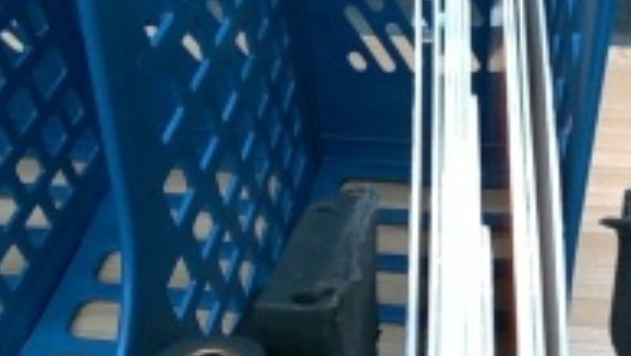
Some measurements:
Input: What distance is the spot at (580, 60) from the camera at? Give it in millimeters.
Output: 106mm
Input: Which is closer: the spot at (152, 99), the spot at (102, 334)?
Output: the spot at (152, 99)
Input: How far is the spot at (11, 187) from where the picture was taken? Give it in millimeters.
Output: 247mm
Input: Say how far the spot at (165, 99) is from the spot at (318, 80). Give it in millimeters.
Output: 129mm
Input: Check if the spot at (165, 99) is closer to camera than the spot at (318, 80).
Output: yes
Input: How far back from the lens is the spot at (210, 21)? Give it in millimeters.
Output: 177mm
Input: How much is the distance from the spot at (102, 334) to the spot at (11, 187)? Give it in millimeters.
Output: 57mm
